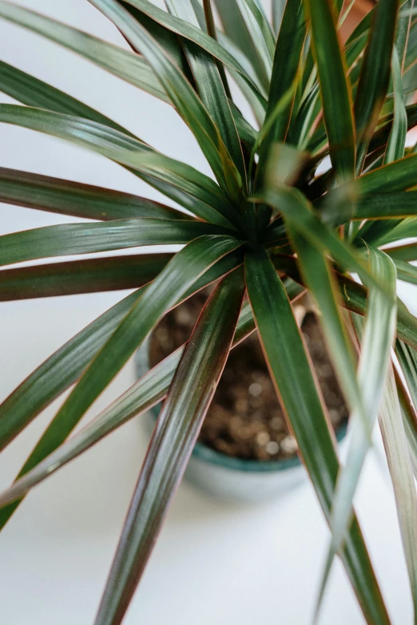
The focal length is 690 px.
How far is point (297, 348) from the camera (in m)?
0.343
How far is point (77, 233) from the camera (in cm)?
37.4
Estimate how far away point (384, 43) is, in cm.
35.6
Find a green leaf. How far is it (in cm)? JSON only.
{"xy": [371, 397], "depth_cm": 30.6}
